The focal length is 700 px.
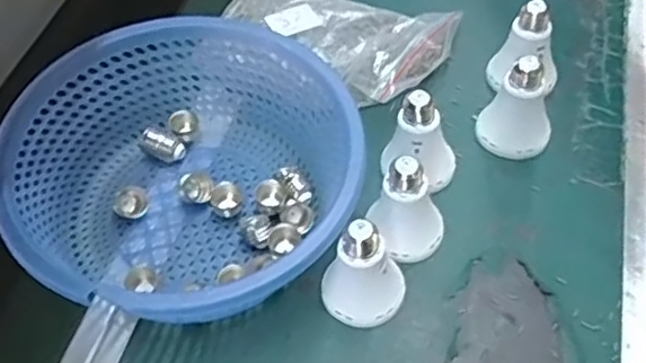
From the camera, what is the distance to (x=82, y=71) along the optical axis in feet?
1.932

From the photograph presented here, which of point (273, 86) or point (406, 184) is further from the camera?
point (273, 86)

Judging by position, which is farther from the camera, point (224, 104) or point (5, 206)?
point (224, 104)

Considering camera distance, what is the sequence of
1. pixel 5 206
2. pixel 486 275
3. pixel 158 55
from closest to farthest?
pixel 5 206, pixel 486 275, pixel 158 55

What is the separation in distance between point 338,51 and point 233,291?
301 mm

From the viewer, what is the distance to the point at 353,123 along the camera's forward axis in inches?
21.24

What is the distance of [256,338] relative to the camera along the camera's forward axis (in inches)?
21.32

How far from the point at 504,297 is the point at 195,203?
0.888 feet

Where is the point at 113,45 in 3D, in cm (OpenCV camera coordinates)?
(-18.2, -11.8, 59.9)

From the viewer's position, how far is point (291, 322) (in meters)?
0.548

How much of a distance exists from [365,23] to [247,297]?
1.169 feet

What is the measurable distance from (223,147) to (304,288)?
6.55 inches

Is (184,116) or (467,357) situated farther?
(184,116)

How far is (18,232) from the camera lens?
1.578 ft

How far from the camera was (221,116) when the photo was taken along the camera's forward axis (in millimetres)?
659

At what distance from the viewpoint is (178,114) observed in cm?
64.6

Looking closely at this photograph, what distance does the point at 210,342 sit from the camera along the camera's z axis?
1.781 ft

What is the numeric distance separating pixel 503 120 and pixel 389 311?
218 millimetres

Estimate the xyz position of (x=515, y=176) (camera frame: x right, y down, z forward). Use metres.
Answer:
(0.170, -0.005, 0.619)

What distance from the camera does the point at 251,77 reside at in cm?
62.8

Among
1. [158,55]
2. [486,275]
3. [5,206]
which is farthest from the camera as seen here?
[158,55]

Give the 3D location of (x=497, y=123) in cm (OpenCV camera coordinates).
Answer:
(15.9, -5.3, 63.7)

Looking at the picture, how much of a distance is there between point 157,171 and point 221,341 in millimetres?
176
